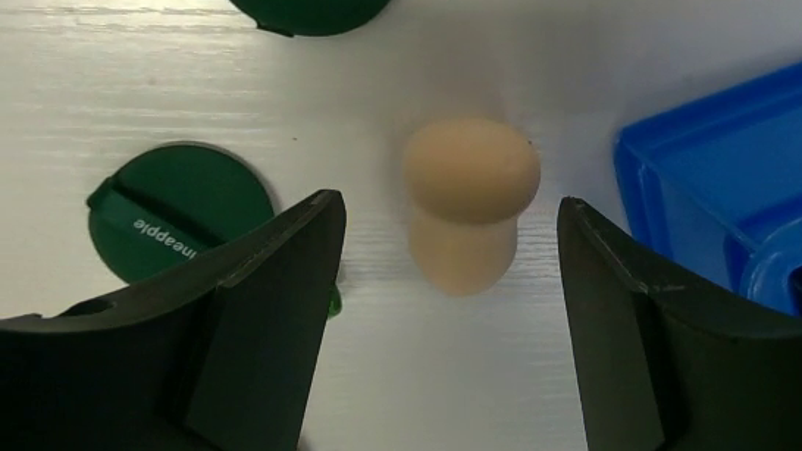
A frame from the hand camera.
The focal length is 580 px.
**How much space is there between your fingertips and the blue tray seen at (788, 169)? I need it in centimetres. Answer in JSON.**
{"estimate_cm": 8.4}

